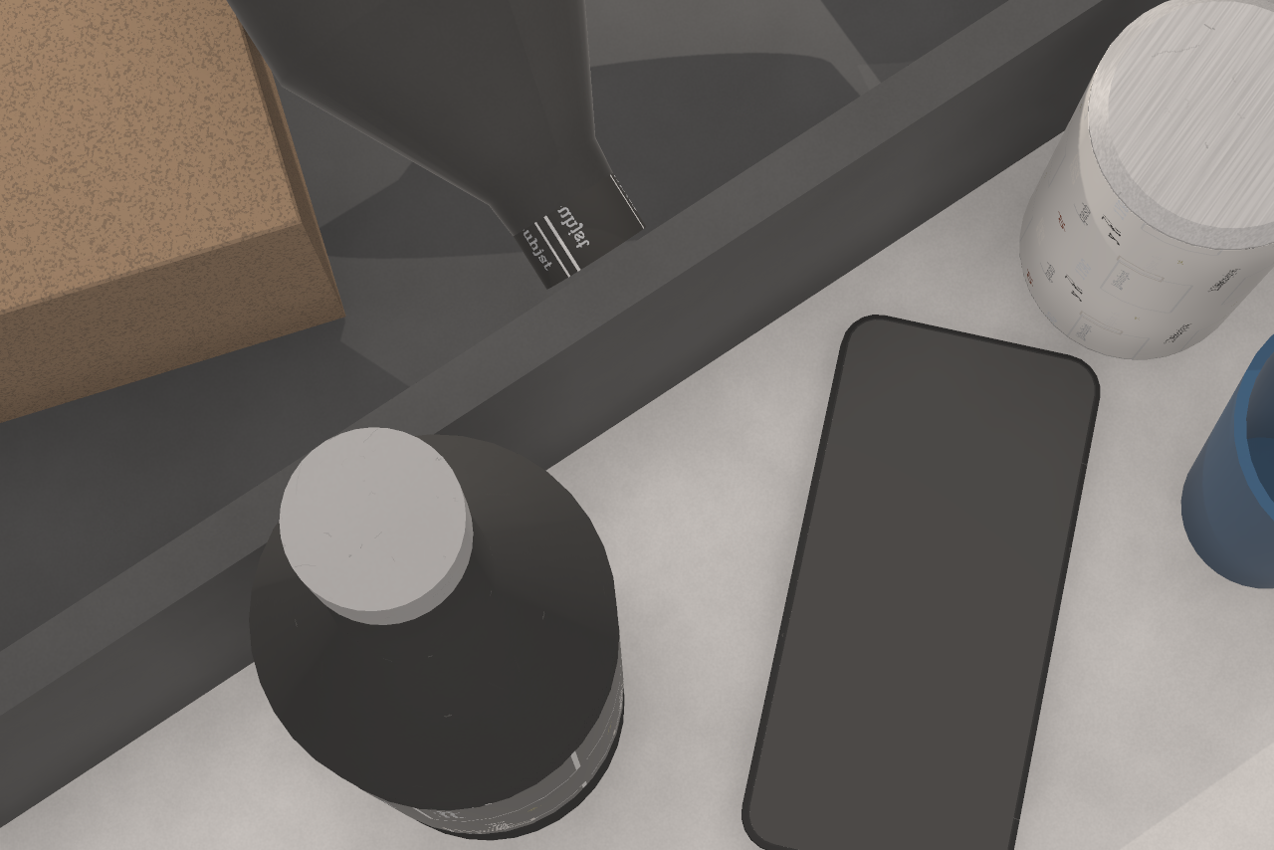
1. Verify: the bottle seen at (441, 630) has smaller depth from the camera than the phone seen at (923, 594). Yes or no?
Yes.
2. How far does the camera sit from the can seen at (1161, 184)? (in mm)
594 mm.
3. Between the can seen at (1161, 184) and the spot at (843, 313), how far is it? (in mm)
139 mm.
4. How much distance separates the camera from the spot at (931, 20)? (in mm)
729 mm.
